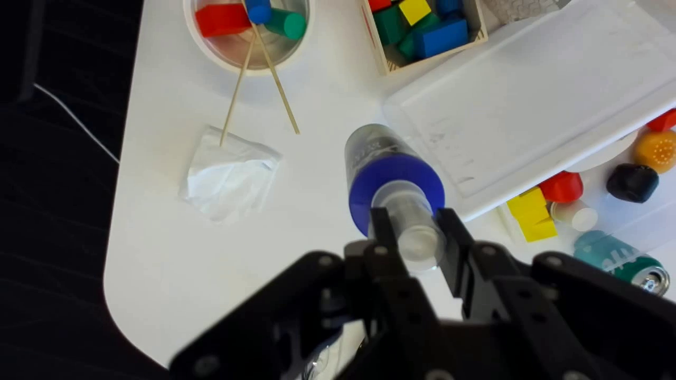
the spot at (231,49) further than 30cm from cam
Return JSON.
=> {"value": true}
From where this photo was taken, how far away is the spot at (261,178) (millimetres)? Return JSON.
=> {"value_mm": 565}
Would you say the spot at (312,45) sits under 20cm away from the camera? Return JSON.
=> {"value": false}
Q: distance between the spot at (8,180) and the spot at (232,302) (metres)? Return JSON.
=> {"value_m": 1.173}
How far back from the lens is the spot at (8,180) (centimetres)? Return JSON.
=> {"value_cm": 129.7}
